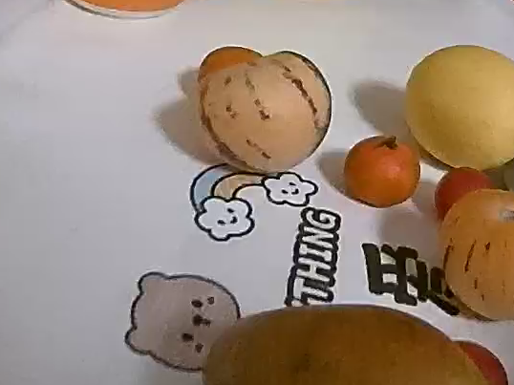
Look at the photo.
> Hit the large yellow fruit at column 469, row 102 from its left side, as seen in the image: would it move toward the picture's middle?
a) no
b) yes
a)
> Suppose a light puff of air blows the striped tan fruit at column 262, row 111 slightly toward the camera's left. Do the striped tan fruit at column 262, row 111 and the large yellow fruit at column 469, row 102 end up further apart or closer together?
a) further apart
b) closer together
a)
